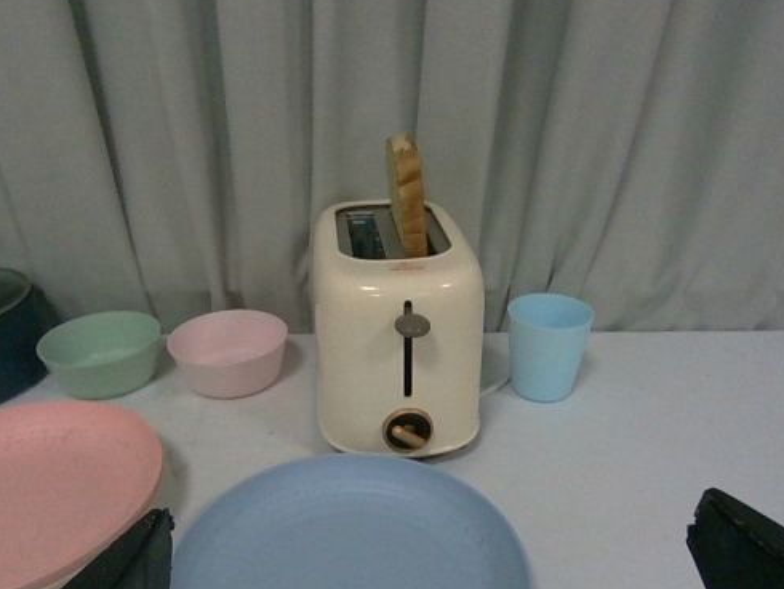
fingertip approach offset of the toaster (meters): 0.332
